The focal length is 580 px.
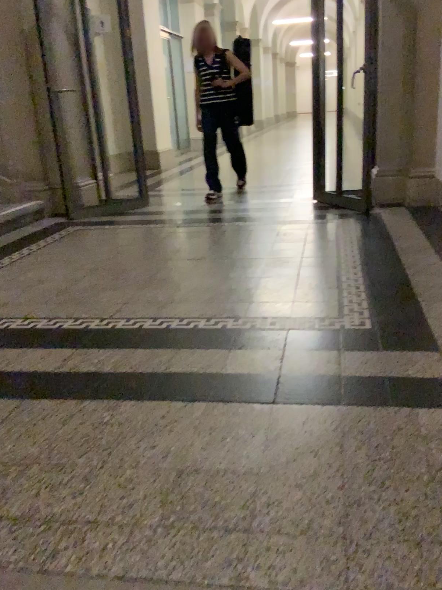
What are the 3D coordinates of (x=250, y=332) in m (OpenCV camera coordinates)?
(0.11, 0.15, 2.28)

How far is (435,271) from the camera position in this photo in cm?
289

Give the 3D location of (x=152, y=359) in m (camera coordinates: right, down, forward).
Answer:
(-0.25, 0.23, 2.10)

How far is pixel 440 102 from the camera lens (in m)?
3.92

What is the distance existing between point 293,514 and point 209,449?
33 cm

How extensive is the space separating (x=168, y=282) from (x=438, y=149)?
234cm

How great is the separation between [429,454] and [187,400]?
0.72 m

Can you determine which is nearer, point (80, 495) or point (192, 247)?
point (80, 495)

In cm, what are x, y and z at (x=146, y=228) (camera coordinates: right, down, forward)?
(-57, -51, 448)

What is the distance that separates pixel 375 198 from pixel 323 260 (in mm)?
1809

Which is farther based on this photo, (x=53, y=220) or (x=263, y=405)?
(x=53, y=220)

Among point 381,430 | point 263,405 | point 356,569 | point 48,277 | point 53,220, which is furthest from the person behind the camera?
point 53,220

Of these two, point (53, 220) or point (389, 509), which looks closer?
point (389, 509)

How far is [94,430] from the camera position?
165 cm

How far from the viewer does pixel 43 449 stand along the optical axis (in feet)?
5.15

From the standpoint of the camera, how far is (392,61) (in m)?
4.49

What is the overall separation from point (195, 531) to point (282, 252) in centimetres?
236

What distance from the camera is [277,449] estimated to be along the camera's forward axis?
1491mm

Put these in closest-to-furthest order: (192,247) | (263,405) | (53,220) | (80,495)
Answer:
(80,495)
(263,405)
(192,247)
(53,220)

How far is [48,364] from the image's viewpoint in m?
2.11

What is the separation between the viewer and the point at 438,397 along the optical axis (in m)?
1.70

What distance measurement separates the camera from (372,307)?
8.04 feet

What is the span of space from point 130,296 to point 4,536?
1671 millimetres
